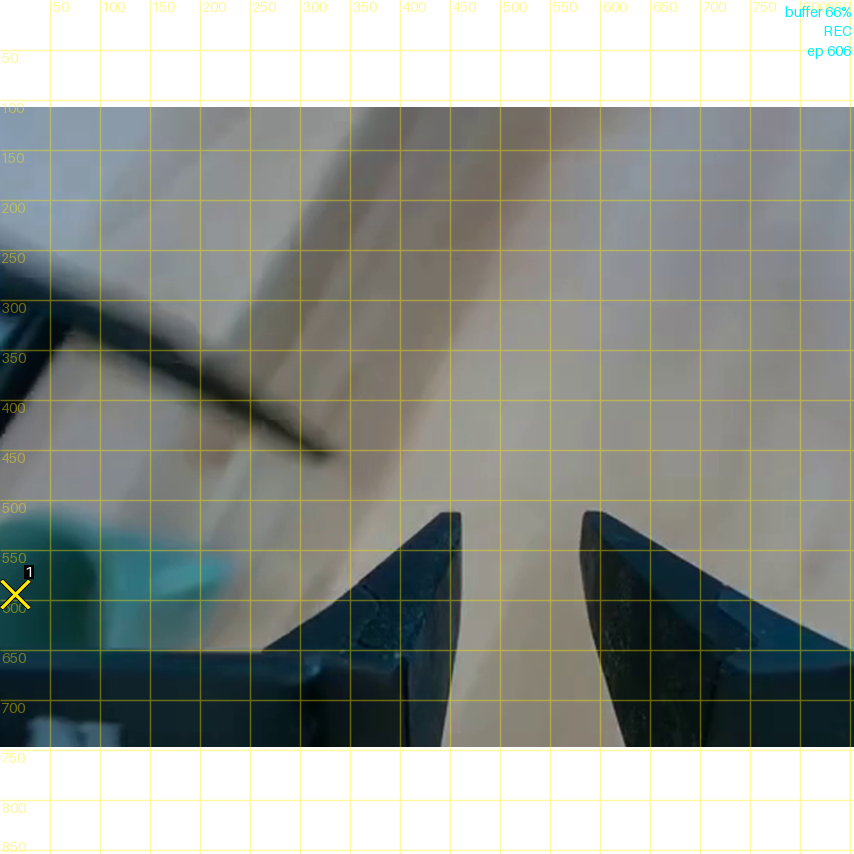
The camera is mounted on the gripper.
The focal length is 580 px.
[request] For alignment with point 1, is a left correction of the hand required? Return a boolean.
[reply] True
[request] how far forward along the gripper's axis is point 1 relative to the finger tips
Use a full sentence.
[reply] The along-axis distance from the fingertips to point 1 works out to 14.7 cm.
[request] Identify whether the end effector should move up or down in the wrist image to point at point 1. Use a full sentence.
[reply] In the camera picture, the vertical way to aim at point 1 is down.
